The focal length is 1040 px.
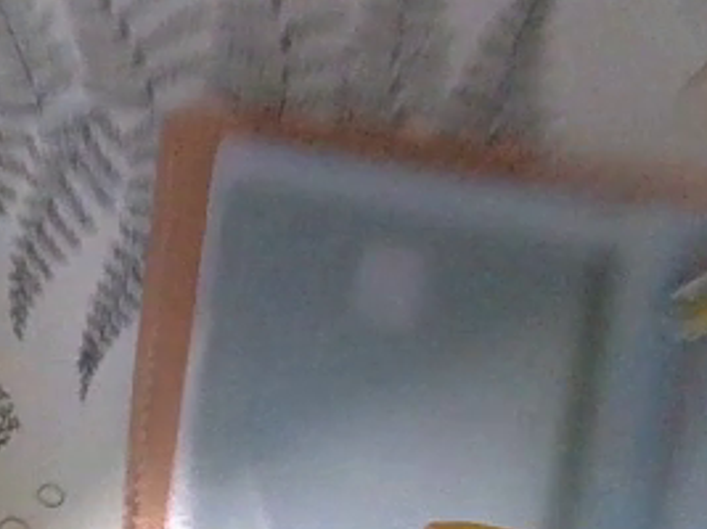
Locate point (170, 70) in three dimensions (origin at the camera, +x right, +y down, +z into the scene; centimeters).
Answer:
(-3.1, -3.3, 17.0)

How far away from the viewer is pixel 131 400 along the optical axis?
180mm

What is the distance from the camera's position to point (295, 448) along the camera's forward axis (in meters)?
0.157

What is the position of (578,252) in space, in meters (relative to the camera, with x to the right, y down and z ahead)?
(0.029, -0.002, 0.146)

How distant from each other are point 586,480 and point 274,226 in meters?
0.057

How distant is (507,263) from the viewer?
0.489 ft

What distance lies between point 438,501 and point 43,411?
8.0cm

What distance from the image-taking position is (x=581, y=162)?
145 millimetres

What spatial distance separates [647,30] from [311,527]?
0.271 ft

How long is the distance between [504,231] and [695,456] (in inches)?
1.46

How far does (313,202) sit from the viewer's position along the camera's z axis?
0.526 ft

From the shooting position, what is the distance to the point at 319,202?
160mm

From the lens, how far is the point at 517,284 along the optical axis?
14.8cm

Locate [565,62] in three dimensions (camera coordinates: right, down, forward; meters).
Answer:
(0.028, -0.028, 0.144)

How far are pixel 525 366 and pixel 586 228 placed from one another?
20mm

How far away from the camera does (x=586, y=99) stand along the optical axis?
5.66 inches

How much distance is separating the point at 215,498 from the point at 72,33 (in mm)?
84

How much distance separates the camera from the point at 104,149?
0.177 metres
